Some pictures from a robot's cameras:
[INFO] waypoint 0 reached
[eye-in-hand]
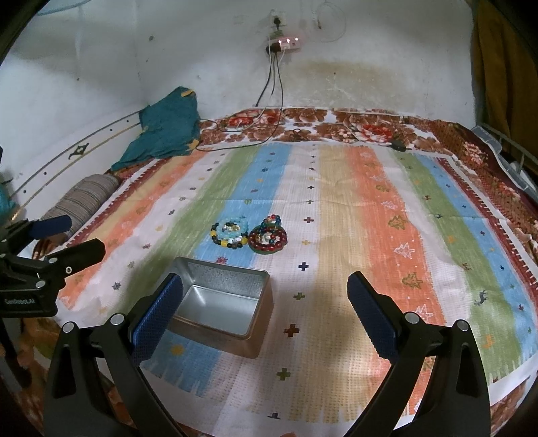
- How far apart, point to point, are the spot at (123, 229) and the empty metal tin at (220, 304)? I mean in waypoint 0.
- 36.8 cm.
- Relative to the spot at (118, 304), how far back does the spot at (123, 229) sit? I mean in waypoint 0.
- 17.8 cm.
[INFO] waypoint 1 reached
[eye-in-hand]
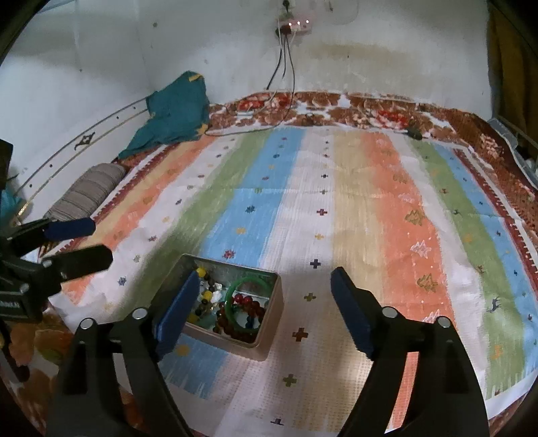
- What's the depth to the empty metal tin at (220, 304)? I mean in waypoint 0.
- 27.4 cm.
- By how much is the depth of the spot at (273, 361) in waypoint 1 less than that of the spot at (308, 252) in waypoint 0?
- 14.3 cm.
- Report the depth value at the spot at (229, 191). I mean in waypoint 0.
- 53.1 cm.
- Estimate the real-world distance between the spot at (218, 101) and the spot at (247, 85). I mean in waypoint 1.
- 20.9 cm.
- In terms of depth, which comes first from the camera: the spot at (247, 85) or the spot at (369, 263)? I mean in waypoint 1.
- The spot at (369, 263).
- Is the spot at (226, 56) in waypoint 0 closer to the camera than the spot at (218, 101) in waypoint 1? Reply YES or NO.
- YES.
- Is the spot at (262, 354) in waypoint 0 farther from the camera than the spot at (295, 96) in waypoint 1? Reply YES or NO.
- NO.
